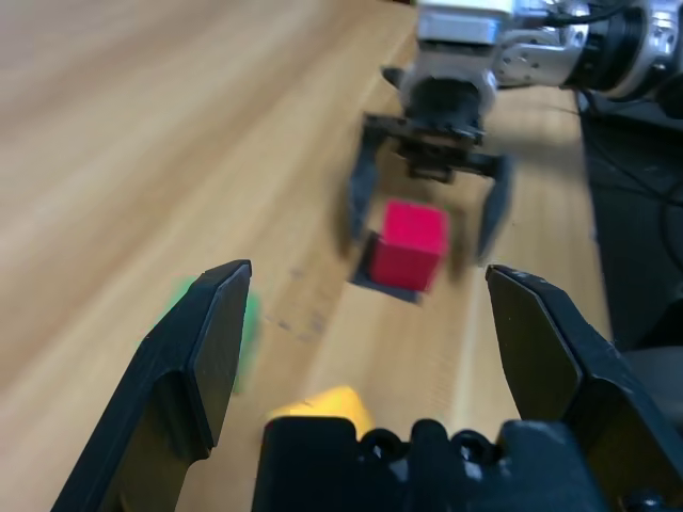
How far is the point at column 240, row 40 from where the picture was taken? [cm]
52.4 centimeters.

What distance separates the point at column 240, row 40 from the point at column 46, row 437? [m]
0.487 meters.

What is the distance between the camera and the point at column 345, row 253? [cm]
29.6 centimeters.

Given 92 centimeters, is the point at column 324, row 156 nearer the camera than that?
Yes.

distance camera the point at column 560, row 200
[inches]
14.4 inches.

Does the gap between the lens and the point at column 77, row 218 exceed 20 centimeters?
Yes.

